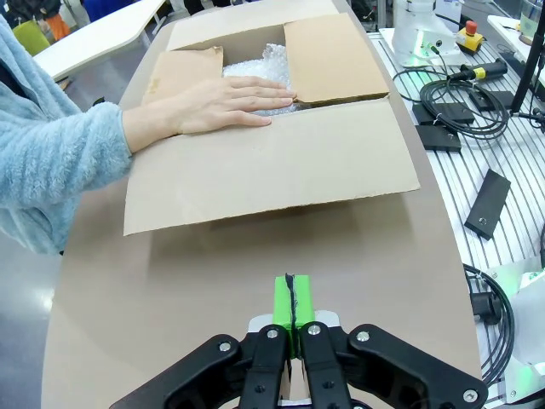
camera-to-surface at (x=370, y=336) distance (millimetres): 96
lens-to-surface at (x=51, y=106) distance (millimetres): 476
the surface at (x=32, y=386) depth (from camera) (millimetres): 1169
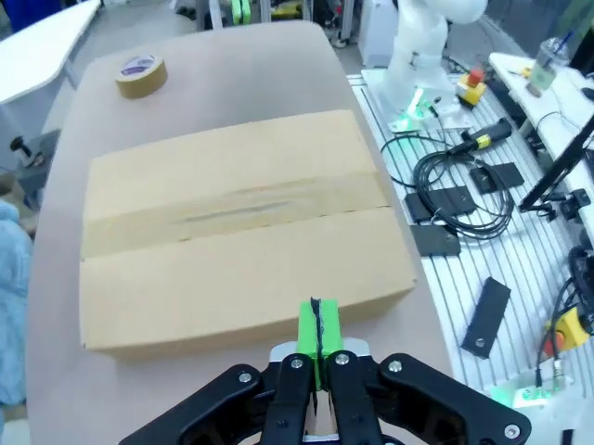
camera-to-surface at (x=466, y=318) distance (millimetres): 547
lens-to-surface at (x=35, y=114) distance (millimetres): 1851
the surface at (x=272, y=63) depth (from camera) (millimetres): 640
